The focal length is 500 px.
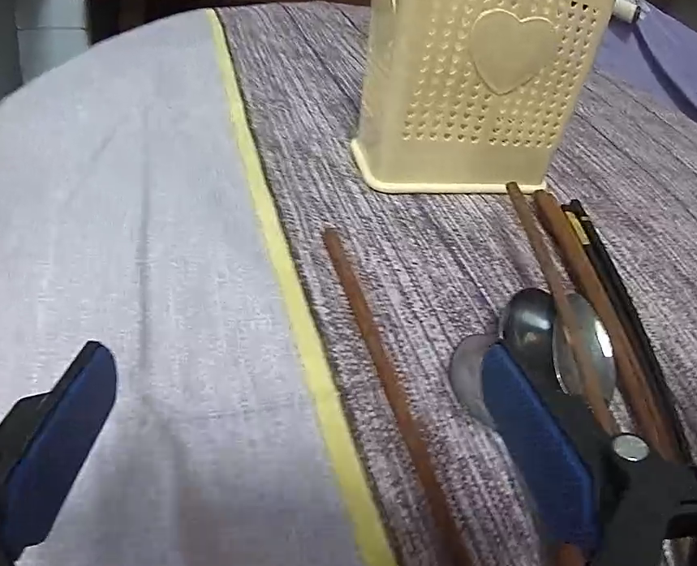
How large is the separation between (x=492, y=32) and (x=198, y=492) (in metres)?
0.250

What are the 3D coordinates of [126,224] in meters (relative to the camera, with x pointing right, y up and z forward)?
(-0.116, 0.029, 0.241)

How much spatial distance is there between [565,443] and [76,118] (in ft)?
1.165

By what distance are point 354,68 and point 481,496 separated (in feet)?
1.245

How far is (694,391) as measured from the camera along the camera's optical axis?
8.42 inches

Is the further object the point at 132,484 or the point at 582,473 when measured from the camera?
the point at 132,484

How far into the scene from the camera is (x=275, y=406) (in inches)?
7.30

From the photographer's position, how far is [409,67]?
24.1 centimetres

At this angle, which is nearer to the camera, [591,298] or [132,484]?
[132,484]

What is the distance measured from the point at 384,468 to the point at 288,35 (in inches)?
17.16

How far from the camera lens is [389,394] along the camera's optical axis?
19.7 cm

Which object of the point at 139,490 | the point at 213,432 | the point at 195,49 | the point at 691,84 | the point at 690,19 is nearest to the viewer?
the point at 139,490

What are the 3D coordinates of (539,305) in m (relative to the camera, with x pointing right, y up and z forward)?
(0.084, -0.012, 0.211)

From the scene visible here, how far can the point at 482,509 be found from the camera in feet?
0.546

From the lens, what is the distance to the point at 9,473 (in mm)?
63

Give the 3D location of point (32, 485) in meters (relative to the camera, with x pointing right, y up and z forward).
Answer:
(-0.051, -0.036, 0.067)

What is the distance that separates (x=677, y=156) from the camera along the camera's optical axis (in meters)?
0.422

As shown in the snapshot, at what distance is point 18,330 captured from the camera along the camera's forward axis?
0.182 m

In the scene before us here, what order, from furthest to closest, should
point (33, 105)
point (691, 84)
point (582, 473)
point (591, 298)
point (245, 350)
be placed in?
point (691, 84)
point (33, 105)
point (591, 298)
point (245, 350)
point (582, 473)

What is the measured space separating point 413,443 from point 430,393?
0.082ft

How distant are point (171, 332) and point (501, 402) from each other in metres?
0.142

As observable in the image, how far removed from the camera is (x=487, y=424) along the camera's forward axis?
0.192 meters

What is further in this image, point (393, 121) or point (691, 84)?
point (691, 84)
